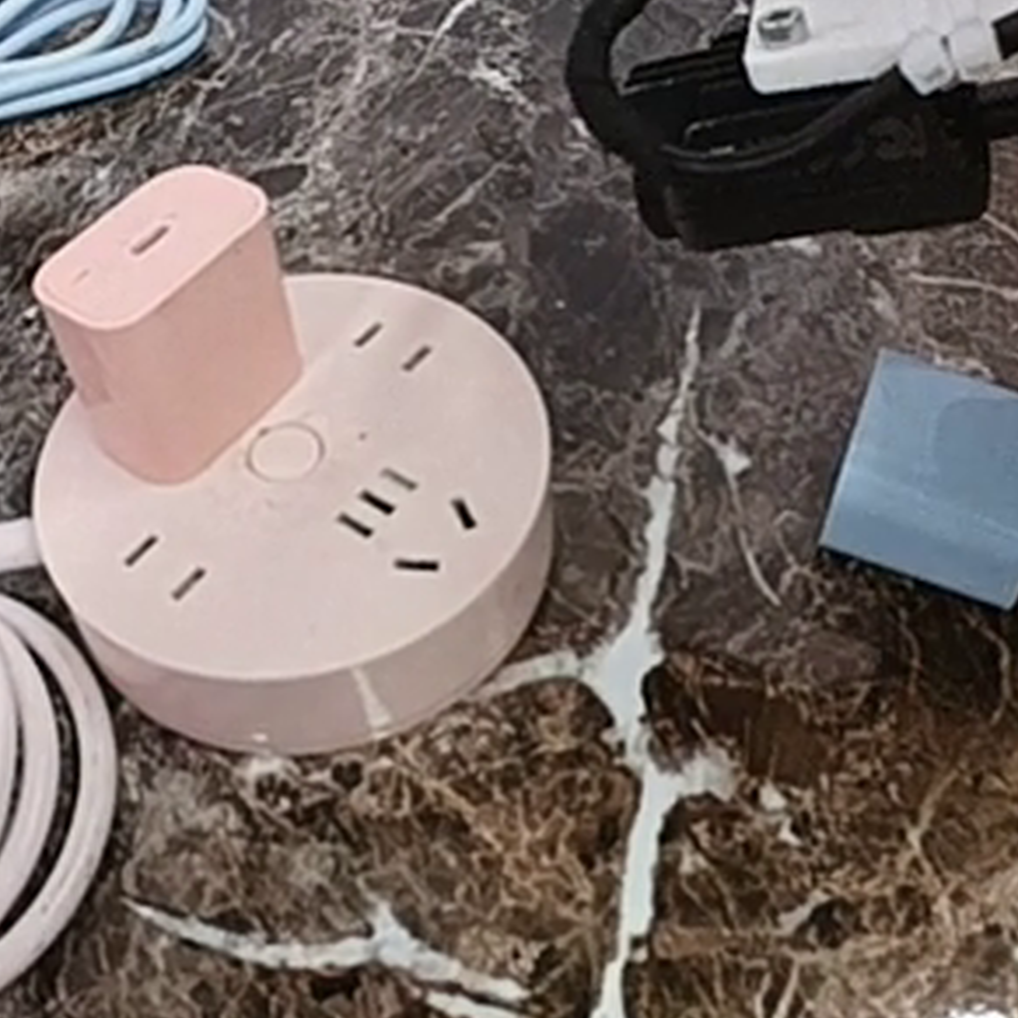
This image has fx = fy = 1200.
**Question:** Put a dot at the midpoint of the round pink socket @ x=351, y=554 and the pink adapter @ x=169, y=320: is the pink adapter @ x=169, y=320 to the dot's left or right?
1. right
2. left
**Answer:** 2

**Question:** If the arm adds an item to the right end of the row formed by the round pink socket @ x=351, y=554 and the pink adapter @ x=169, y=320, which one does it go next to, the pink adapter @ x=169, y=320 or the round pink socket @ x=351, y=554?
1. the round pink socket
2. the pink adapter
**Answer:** 1

